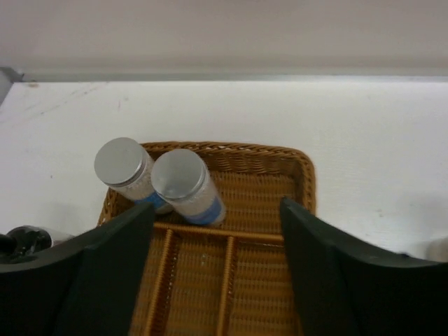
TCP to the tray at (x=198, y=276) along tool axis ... 2.1 in
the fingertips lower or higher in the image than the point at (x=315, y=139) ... Lower
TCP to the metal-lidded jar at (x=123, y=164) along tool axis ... 4.7 in
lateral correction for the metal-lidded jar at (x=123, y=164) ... Left
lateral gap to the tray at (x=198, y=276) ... 1.3 in left
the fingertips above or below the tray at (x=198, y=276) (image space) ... Above
